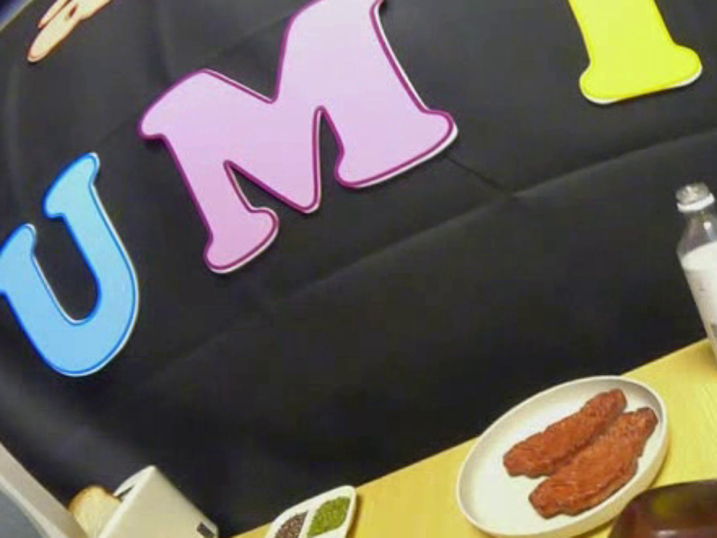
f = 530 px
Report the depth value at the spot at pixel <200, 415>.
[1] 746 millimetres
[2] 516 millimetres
1
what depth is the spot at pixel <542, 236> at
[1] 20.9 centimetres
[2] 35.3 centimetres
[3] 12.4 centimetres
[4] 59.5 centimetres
4
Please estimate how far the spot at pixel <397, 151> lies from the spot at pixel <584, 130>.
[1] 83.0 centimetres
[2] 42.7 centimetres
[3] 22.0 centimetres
3
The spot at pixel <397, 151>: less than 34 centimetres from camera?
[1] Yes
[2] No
2
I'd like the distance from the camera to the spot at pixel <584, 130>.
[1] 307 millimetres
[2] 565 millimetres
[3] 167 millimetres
2
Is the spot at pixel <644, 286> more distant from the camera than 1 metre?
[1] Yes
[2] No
2
